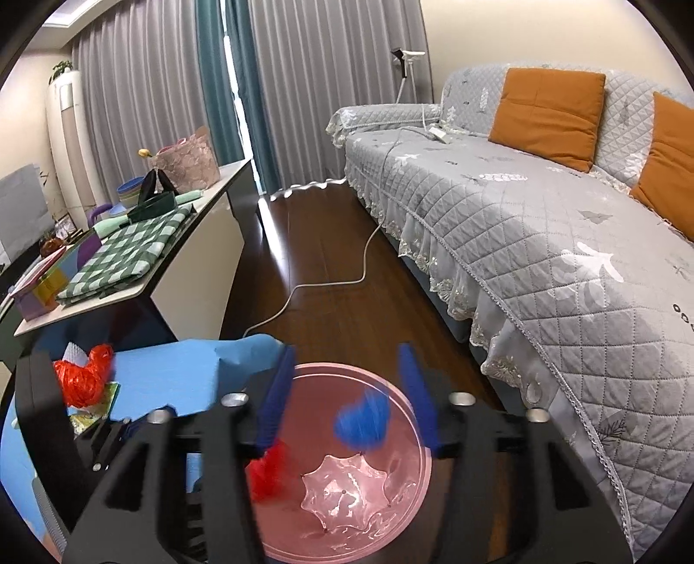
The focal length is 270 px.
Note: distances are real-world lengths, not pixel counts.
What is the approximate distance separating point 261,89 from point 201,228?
1647 mm

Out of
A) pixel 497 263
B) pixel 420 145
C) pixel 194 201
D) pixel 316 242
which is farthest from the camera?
pixel 316 242

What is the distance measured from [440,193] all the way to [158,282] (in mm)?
533

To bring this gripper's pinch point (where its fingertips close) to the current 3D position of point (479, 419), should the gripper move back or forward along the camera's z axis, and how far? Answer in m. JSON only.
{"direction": "back", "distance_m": 0.064}

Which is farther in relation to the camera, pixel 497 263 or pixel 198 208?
pixel 198 208

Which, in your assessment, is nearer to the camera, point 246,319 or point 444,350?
point 444,350

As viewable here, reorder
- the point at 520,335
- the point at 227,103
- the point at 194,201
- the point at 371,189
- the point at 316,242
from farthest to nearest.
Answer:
1. the point at 227,103
2. the point at 316,242
3. the point at 371,189
4. the point at 194,201
5. the point at 520,335

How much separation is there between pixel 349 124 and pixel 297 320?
3.821 ft

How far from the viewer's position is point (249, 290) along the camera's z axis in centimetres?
95.2

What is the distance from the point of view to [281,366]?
100 mm

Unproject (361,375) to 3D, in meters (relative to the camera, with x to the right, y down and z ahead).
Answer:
(0.017, 0.109, 0.309)

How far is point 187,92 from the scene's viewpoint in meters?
1.336

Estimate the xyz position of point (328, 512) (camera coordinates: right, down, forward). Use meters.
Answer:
(-0.029, 0.362, 0.309)

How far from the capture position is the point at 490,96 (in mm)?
931

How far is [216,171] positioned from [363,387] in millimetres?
826

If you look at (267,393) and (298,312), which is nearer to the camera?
(267,393)

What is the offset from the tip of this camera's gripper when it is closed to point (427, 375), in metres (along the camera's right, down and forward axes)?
(0.028, -0.003, -0.038)

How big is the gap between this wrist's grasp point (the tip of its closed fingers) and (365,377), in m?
0.193

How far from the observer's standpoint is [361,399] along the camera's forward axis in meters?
0.326

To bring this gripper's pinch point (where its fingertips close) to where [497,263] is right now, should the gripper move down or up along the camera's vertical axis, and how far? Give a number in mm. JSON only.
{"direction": "up", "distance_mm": 70}

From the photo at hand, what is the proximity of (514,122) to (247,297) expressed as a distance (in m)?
1.203

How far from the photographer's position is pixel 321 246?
3.804 feet

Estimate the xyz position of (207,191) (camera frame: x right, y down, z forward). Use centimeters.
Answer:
(-41.4, -27.9, 68.4)

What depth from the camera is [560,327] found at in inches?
9.61

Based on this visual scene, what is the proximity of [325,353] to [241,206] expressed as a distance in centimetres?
65.1

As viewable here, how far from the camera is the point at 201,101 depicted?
1416 millimetres

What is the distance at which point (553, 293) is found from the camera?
252 mm
